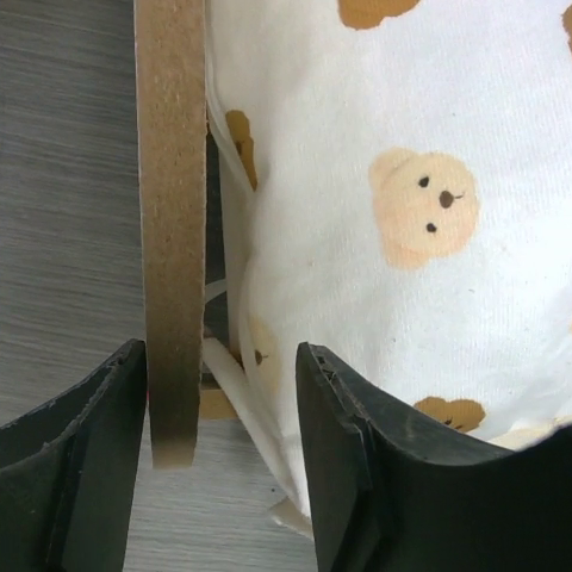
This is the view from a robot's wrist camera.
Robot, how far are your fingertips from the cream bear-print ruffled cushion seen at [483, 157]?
About 10.4 centimetres

